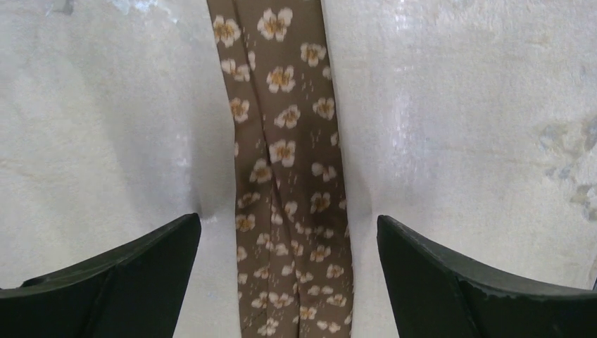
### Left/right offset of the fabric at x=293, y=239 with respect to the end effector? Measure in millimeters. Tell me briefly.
From here, 3mm to the right.

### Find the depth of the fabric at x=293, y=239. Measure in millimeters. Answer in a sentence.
The fabric at x=293, y=239 sits about 153mm away.

